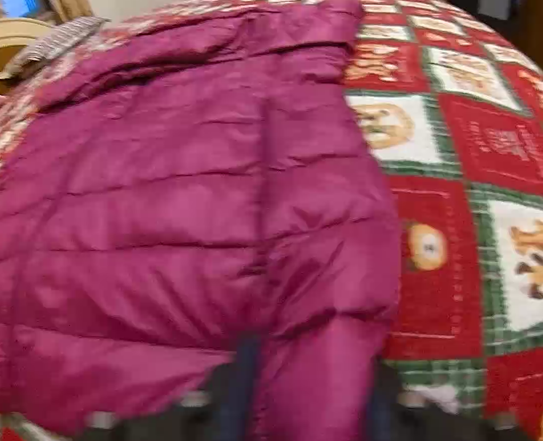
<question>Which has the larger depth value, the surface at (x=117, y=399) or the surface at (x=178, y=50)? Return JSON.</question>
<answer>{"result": "surface at (x=178, y=50)"}</answer>
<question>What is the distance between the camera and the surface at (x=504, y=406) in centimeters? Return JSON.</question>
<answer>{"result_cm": 8.1}</answer>
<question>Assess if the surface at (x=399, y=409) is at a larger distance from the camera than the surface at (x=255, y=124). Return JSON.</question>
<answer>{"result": false}</answer>
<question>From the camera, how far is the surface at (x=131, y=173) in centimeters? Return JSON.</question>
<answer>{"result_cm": 17.9}</answer>
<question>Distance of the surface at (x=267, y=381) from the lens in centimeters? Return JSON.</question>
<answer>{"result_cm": 9.7}</answer>
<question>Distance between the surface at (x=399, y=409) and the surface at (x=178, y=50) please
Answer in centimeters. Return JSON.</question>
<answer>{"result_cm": 33.3}</answer>
